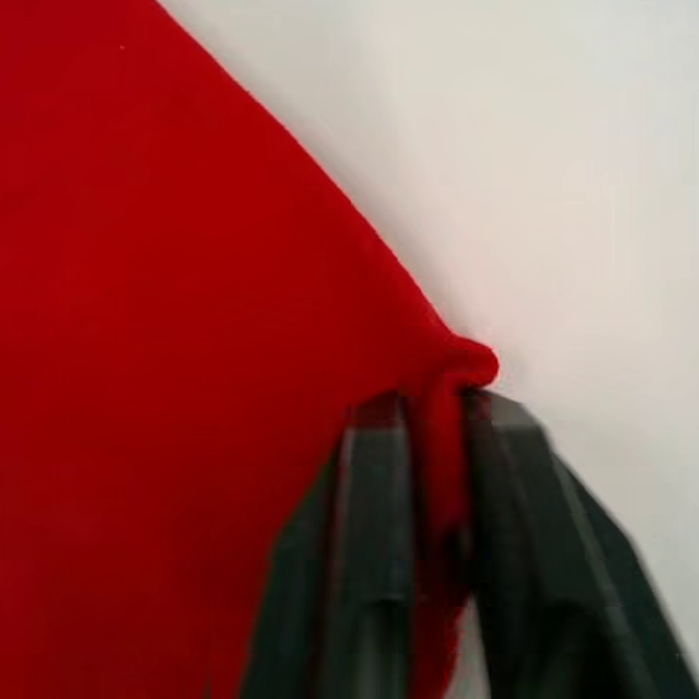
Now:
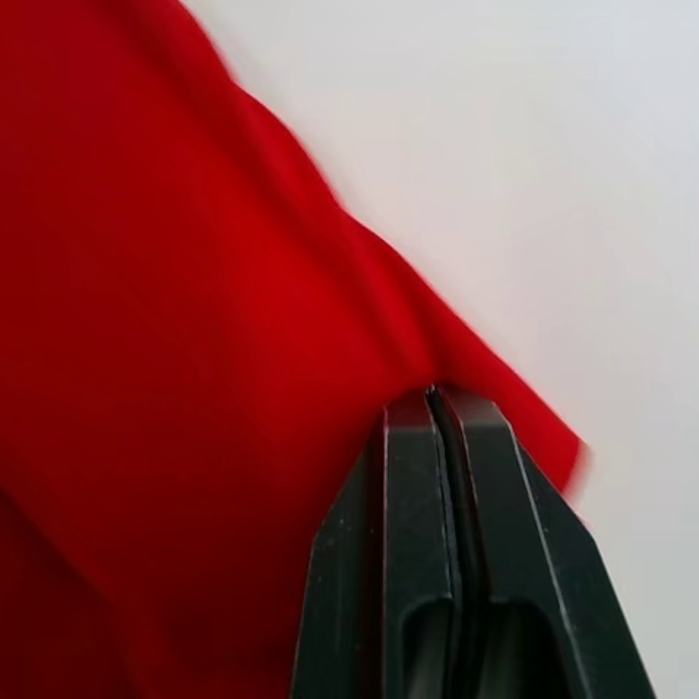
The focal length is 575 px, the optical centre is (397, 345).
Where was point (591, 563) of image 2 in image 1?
on the gripper
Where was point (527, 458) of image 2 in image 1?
on the gripper
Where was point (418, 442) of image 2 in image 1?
on the gripper
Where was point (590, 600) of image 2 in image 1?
on the gripper
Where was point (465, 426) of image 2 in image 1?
on the gripper
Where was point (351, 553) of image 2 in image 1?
on the gripper
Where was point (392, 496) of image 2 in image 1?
on the gripper
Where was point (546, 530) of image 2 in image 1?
on the gripper
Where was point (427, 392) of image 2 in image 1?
on the gripper
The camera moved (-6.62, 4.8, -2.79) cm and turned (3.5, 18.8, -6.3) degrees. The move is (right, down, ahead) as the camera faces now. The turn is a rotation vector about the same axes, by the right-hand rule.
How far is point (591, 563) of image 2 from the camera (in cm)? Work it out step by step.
Match in image 1: it moves with the camera, so can't triangulate
Depth by eye ≈ 5.9 cm
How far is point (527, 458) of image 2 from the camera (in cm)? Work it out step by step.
Match in image 1: it moves with the camera, so can't triangulate
Depth by eye ≈ 6.9 cm
